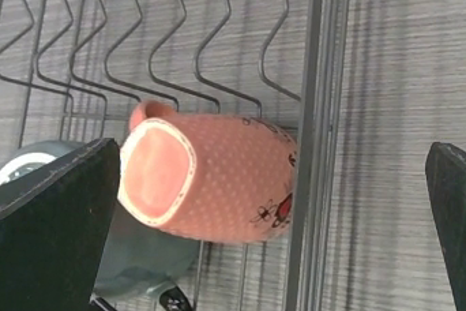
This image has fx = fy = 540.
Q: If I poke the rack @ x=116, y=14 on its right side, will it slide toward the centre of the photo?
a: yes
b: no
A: b
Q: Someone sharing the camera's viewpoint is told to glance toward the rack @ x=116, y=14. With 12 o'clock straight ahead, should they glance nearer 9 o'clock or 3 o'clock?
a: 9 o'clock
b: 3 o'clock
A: a
